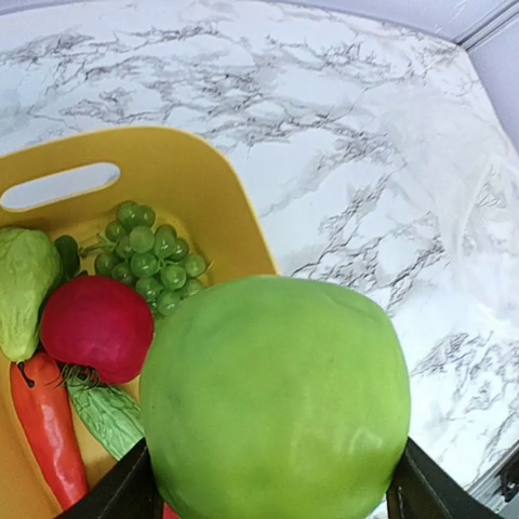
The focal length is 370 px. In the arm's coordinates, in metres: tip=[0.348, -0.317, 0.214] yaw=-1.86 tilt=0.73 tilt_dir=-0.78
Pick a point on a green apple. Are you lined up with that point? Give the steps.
Green apple: at (275, 400)
Spot straight below the gripper: (274, 456)
Gap right in the image ~ -0.011 m
Gap up in the image ~ 0.022 m
Image right, in the arm's axes = (cos(yaw), sin(yaw)) = (cos(-1.86), sin(-1.86)) = (-0.285, -0.958)
Image up, in the arm's axes = (-sin(yaw), cos(yaw)) = (0.958, -0.285)
Move = gap right * image right + gap up * image up = -0.011 * (-0.285, -0.958) + 0.022 * (0.958, -0.285) = (0.024, 0.004) m
Goal = tip + move = (0.348, -0.317) + (0.024, 0.004) = (0.372, -0.313) m
Length of the move = sqrt(0.024**2 + 0.004**2) = 0.024 m
Lined up (within 0.02 m)? 0.024 >= 0.02, so no
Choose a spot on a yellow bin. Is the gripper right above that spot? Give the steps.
Yellow bin: at (189, 174)
Spot straight below the gripper: (274, 456)
Gap right in the image ~ -0.006 m
Gap up in the image ~ 0.140 m
Image right, in the arm's axes = (cos(yaw), sin(yaw)) = (cos(-1.86), sin(-1.86)) = (-0.285, -0.958)
Image up, in the arm's axes = (-sin(yaw), cos(yaw)) = (0.958, -0.285)
Move = gap right * image right + gap up * image up = -0.006 * (-0.285, -0.958) + 0.140 * (0.958, -0.285) = (0.136, -0.034) m
Goal = tip + move = (0.348, -0.317) + (0.136, -0.034) = (0.484, -0.351) m
Length of the move = sqrt(0.136**2 + (-0.034)**2) = 0.140 m
Lined up (within 0.02 m)? 0.140 >= 0.02, so no
